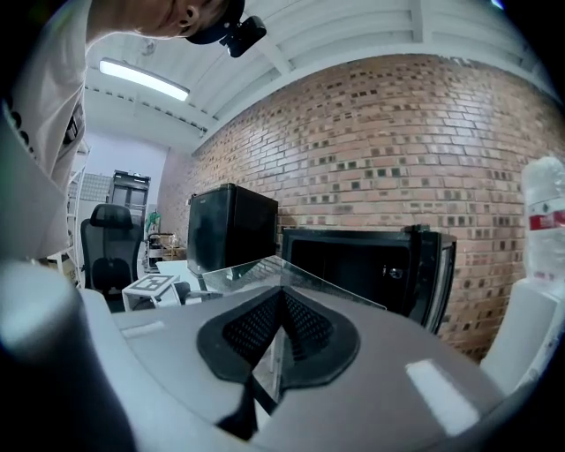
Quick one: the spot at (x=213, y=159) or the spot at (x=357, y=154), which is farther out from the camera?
It's the spot at (x=213, y=159).
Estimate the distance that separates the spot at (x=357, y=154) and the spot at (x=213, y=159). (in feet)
5.5 feet or so.
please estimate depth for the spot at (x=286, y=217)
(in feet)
Close to 2.7 feet.
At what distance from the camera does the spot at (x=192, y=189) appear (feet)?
Looks like 6.0 feet.
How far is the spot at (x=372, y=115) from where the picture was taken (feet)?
Around 1.8 feet.
